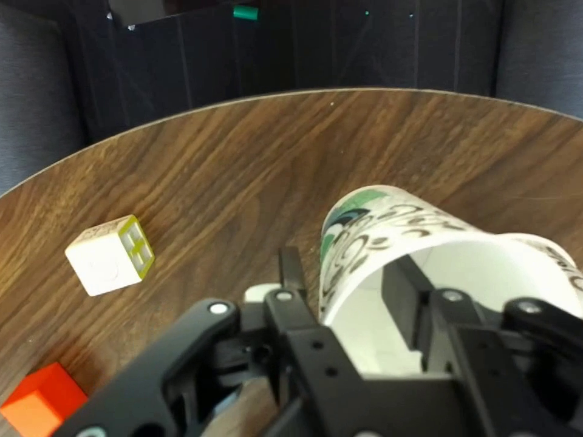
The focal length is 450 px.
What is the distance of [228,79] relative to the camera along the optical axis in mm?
1142

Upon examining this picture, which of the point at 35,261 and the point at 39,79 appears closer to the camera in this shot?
the point at 35,261

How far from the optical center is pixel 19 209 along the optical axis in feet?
0.792

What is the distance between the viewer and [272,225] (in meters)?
0.249

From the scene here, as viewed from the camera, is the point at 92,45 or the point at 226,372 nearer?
the point at 226,372

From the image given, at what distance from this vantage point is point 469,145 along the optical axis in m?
0.239

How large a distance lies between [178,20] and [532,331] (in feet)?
3.803

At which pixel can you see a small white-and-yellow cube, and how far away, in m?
[105,261], 0.223 m

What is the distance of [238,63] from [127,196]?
0.970 meters

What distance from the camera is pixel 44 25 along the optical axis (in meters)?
0.988

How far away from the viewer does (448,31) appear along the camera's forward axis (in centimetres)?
113.9

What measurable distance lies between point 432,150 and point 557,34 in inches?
34.47

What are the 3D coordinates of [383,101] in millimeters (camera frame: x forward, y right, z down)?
(230, 46, -59)

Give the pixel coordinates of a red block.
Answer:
[42,397]

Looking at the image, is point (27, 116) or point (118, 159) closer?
point (118, 159)

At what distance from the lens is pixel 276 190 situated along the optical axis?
0.243m

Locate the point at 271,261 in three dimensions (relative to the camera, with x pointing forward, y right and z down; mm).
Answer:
(257, -12, 25)

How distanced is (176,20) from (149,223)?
3.295ft

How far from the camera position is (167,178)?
0.782 ft
